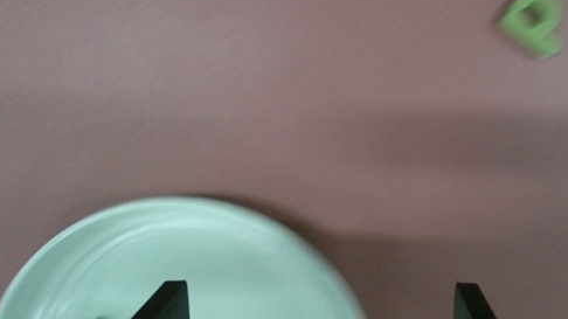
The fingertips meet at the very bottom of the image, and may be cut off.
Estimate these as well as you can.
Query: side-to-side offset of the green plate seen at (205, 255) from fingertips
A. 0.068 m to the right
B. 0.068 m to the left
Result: B
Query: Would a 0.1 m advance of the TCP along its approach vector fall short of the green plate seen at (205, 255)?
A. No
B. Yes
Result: A
